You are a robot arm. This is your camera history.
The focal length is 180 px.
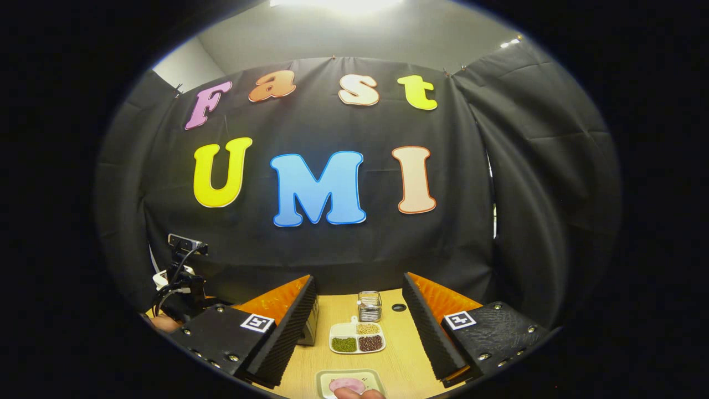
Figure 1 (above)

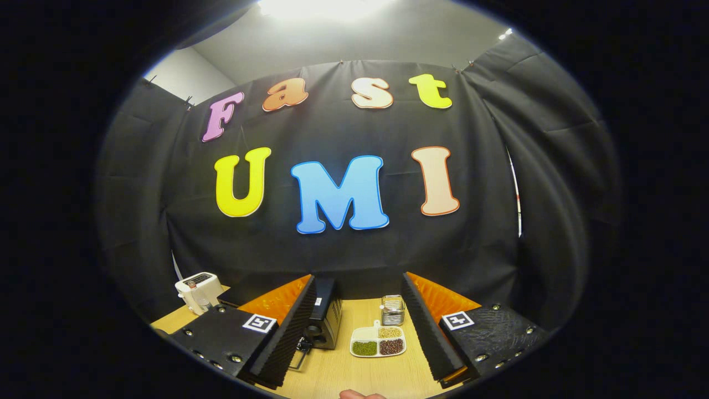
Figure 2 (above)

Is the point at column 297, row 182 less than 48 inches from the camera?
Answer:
yes
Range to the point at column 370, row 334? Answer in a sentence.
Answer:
The point at column 370, row 334 appears at a camera distance of 15.4 inches.
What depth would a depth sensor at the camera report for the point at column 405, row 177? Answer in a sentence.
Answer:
Looking through the camera, the point at column 405, row 177 is about 23.8 inches away.
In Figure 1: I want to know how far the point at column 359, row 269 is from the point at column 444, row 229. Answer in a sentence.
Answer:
A string stretched from the point at column 359, row 269 to the point at column 444, row 229 would measure 15.1 inches.
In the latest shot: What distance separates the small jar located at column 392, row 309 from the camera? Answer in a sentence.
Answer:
From the lens, the small jar located at column 392, row 309 is about 18.5 inches away.
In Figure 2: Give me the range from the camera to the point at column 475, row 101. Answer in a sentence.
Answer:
In camera coordinates, the point at column 475, row 101 has a depth of 21.7 inches.
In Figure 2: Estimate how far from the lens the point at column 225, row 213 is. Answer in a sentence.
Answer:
The range from the camera to the point at column 225, row 213 is 24.0 inches.
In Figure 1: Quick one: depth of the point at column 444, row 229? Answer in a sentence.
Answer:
From where the picture was taken, the point at column 444, row 229 is about 25.7 inches away.
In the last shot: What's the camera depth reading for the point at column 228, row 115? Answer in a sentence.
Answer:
The depth of the point at column 228, row 115 is 24.4 inches.
